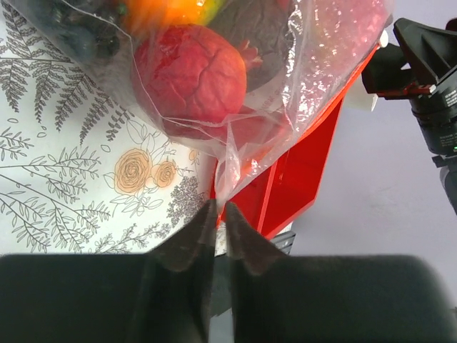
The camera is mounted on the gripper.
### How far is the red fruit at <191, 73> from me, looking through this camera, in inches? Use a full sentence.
Seen from the camera, the red fruit at <191, 73> lies at a depth of 5.6 in.

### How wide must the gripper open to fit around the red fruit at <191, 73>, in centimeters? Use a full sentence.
The red fruit at <191, 73> is approximately 6.1 cm in width.

